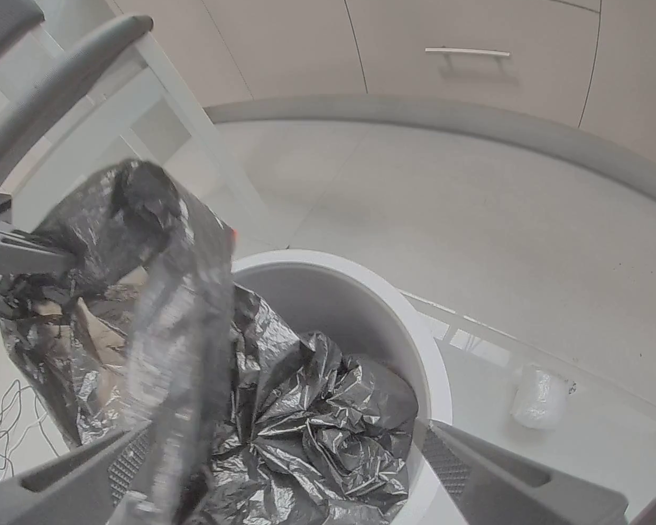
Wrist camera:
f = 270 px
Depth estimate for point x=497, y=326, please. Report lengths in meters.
about 0.376 m
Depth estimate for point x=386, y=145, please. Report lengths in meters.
about 0.659 m
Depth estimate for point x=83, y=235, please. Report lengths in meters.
about 0.121 m
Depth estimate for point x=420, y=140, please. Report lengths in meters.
about 0.643 m
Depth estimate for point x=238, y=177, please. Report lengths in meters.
about 0.391 m
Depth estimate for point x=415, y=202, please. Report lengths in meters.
about 0.539 m
